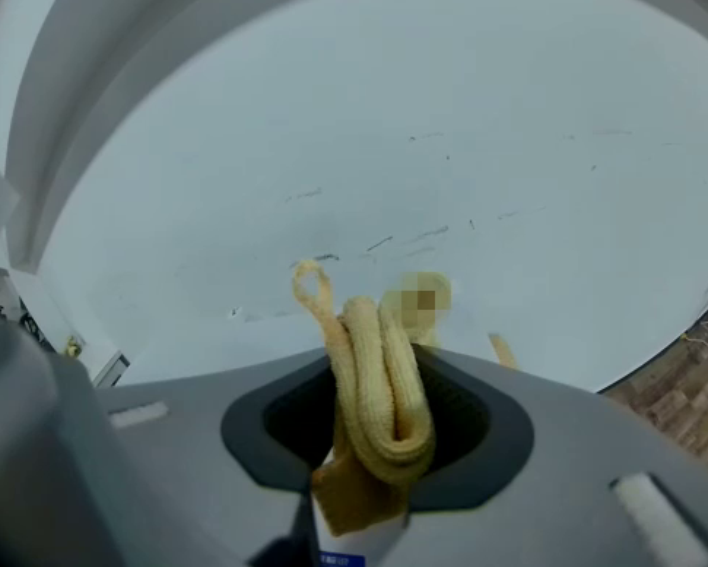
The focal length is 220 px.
- Estimate how far from the lens the surface at column 213, row 215 is. Measure in millimeters.
- About 321 mm from the camera.
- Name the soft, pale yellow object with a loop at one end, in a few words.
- a folded cloth
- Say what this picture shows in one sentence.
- A gray gripper is at a folded pale yellow cloth in front of a large, rounded white surface with dark marks on it.
- I'd like the distance from the camera to the surface at column 558, row 176. Measure in millimeters.
- That's 210 mm.
- What distance separates the cloth located at column 377, row 386 from the camera in millimeters?
- Close to 85 mm.
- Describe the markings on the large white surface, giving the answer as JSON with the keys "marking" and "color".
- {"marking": "scattered short streaks and specks", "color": "dark gray"}
